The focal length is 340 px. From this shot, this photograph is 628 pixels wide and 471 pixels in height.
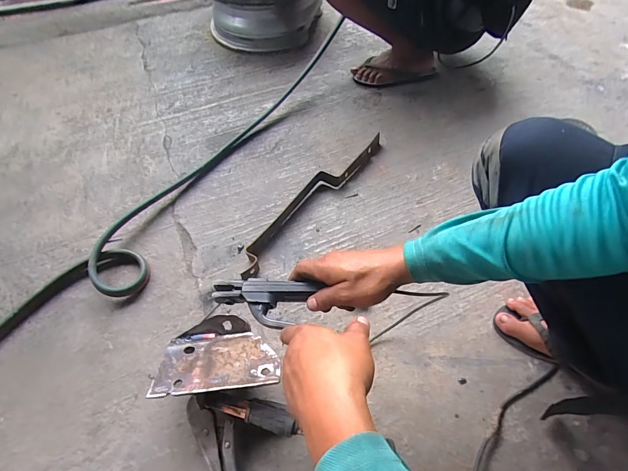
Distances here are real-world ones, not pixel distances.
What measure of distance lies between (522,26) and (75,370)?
1659mm

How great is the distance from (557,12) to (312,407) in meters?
1.653

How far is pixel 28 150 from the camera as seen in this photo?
2.929 feet

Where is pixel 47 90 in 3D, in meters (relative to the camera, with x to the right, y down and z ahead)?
(-0.805, -0.439, 1.017)

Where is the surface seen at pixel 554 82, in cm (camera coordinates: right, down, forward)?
(72.3, -46.0, 100.7)

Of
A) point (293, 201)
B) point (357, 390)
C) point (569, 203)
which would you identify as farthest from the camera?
point (293, 201)

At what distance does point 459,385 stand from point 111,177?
0.887 metres

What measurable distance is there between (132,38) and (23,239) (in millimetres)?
821

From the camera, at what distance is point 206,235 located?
28.91 inches

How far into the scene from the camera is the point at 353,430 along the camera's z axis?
8.62 inches

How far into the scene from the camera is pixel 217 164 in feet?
2.762

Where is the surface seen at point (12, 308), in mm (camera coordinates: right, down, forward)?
(-587, 142, 655)

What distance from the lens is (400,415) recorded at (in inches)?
21.15

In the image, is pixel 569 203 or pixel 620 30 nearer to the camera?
pixel 569 203

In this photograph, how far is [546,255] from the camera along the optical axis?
32.3cm

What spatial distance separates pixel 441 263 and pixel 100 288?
0.616 metres

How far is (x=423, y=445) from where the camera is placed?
0.513 meters

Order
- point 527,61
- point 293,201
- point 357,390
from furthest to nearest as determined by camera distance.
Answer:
point 527,61, point 293,201, point 357,390

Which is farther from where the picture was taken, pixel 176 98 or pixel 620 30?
pixel 620 30

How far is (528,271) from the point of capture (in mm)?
336

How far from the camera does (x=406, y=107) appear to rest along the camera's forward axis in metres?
0.945

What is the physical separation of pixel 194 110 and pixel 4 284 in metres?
0.611

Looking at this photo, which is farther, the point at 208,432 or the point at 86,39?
the point at 86,39
